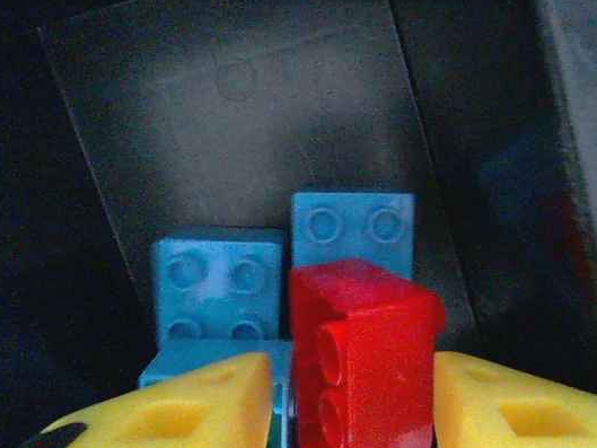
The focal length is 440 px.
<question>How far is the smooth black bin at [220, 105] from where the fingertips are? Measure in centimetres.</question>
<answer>8.4 centimetres</answer>
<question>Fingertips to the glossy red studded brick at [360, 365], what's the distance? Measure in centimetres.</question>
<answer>1.3 centimetres</answer>
